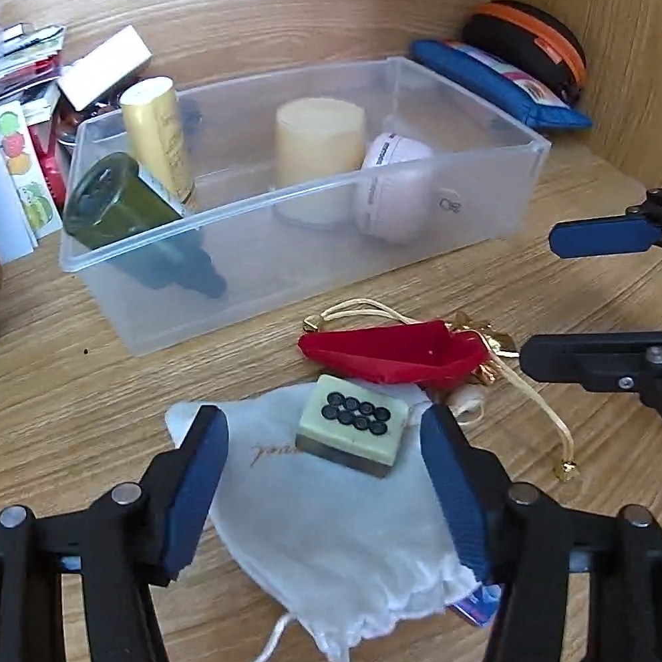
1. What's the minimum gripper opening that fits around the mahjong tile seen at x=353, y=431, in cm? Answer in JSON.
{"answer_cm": 3.5}
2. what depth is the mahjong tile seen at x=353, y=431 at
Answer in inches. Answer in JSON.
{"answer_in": 5.1}
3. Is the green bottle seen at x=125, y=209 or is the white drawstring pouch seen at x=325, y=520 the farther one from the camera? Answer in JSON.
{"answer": "green bottle"}
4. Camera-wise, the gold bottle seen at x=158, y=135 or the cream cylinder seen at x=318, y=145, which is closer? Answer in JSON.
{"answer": "gold bottle"}
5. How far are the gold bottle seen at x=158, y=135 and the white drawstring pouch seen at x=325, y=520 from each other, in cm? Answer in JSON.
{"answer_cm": 17.9}
